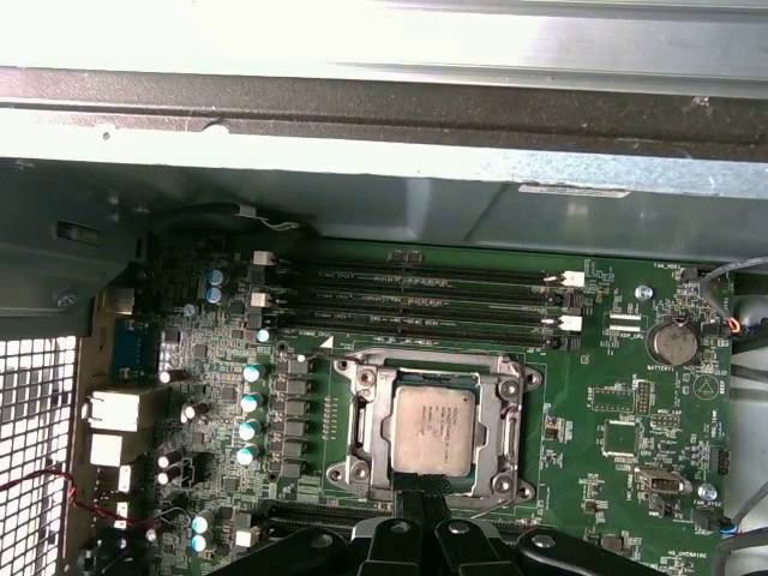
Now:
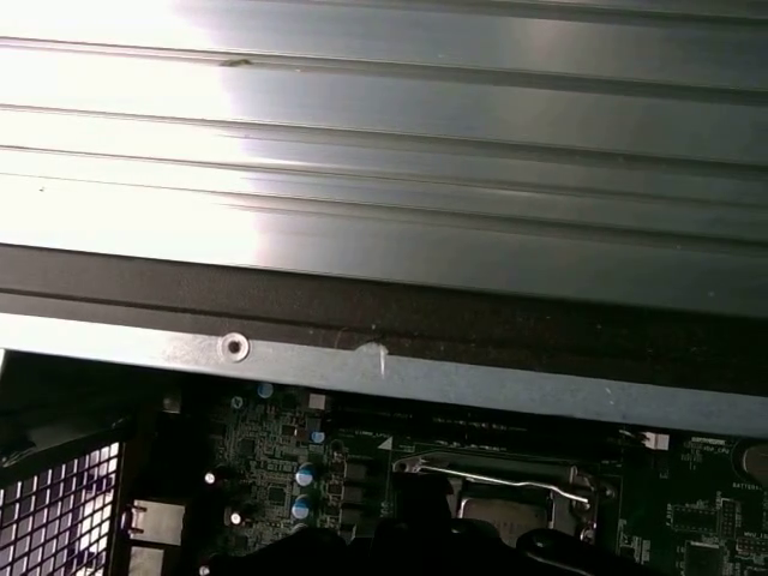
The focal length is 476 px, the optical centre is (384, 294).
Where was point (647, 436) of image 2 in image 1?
[562, 320]
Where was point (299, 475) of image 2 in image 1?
[246, 371]
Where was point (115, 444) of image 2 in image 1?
[71, 338]
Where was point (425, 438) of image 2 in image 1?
[363, 336]
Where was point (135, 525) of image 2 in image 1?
[94, 414]
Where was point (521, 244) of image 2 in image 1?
hidden
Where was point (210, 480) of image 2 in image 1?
[166, 379]
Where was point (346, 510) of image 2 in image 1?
[291, 404]
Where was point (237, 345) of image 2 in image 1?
[109, 135]
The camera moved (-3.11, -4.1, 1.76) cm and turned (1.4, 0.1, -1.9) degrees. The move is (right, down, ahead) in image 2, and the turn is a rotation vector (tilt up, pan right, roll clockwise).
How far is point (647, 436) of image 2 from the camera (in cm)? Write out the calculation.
In image 1: (562, 320)
Lens distortion: small
With the camera's turn undone = (562, 320) rotated by (-1.4, -0.1, 1.9) degrees = (560, 338)
Shift in y = 338 - 436 = -98 px
Pixels from centre = 338 - 294 = 44 px
Depth = (focal length * move down - pixels from centre * move ahead) / shift = (476 * (-4.1) - 44 * 1.76) / (-98) = (-1951.6 - 77.44) / (-98) = -2029.04 / (-98) = 20.7 cm
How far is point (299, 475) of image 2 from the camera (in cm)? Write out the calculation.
In image 1: (246, 371)
Lens distortion: small
With the camera's turn undone = (246, 371) rotated by (-1.4, -0.1, 1.9) degrees = (242, 378)
Shift in y = 378 - 475 = -97 px
Pixels from centre = 378 - 294 = 84 px
Depth = (focal length * move down - pixels from centre * move ahead) / shift = (476 * (-4.1) - 84 * 1.76) / (-97) = (-1951.6 - 147.84) / (-97) = -2099.44 / (-97) = 21.6 cm
